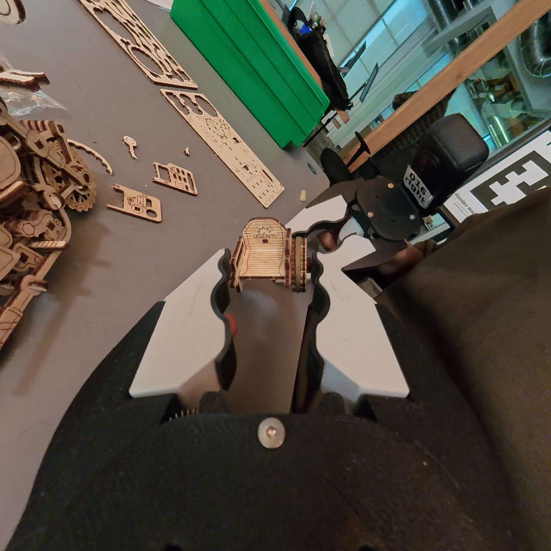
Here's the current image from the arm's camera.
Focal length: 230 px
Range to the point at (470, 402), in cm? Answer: The depth is 16.8 centimeters.
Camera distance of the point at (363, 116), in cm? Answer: Maybe 437.9 centimeters.
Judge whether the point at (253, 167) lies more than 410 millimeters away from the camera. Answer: No
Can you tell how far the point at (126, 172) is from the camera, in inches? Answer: I'd say 6.6 inches.
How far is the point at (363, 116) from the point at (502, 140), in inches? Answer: approx 93.4 inches
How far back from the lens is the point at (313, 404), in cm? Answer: Depth: 18.8 centimeters.
